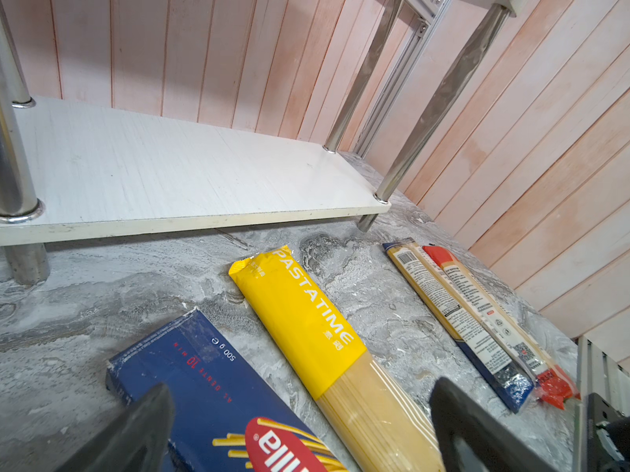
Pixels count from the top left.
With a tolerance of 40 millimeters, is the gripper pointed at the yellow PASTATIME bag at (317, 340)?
No
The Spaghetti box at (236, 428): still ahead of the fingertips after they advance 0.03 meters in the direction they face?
Yes
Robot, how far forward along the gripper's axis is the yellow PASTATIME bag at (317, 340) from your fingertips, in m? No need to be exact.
0.13 meters
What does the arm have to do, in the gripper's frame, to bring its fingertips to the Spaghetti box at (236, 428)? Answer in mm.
40 millimeters to the left; 86 millimeters down; 41 millimeters forward
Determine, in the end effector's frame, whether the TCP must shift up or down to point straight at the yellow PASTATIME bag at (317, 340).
Down
